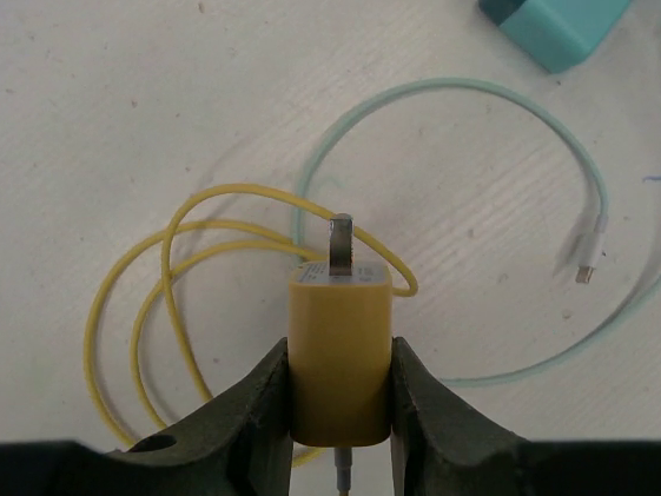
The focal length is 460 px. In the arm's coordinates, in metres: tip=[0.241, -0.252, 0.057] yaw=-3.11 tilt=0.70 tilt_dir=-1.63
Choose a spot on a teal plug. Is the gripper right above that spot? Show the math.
Teal plug: pixel (559, 21)
Spot straight below the gripper: (346, 343)
Error right in the picture ~ 0.077 m
Error up in the picture ~ 0.110 m
Picture right, in the arm's axes = (cos(yaw), sin(yaw)) = (cos(-3.11), sin(-3.11)) = (-1.000, -0.032)
Picture up, in the arm's axes = (-sin(yaw), cos(yaw)) = (0.032, -1.000)
Move = error right * picture right + error up * picture up = 0.077 * (-1.000, -0.032) + 0.110 * (0.032, -1.000) = (-0.073, -0.112) m
New position = tip + move = (0.241, -0.252) + (-0.073, -0.112) = (0.168, -0.364) m
Length of the move = sqrt((-0.073)**2 + (-0.112)**2) = 0.134 m
Lined up (within 0.02 m)? 0.134 >= 0.02, so no
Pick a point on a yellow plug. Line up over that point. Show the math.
Yellow plug: pixel (338, 298)
Spot straight below the gripper: (346, 343)
Error right in the picture ~ -0.002 m
Error up in the picture ~ 0.022 m
Picture right, in the arm's axes = (cos(yaw), sin(yaw)) = (cos(-3.11), sin(-3.11)) = (-1.000, -0.032)
Picture up, in the arm's axes = (-sin(yaw), cos(yaw)) = (0.032, -1.000)
Move = error right * picture right + error up * picture up = -0.002 * (-1.000, -0.032) + 0.022 * (0.032, -1.000) = (0.003, -0.022) m
New position = tip + move = (0.241, -0.252) + (0.003, -0.022) = (0.244, -0.274) m
Length of the move = sqrt(0.003**2 + (-0.022)**2) = 0.022 m
Lined up to begin with (within 0.02 m)? 0.022 >= 0.02, so no
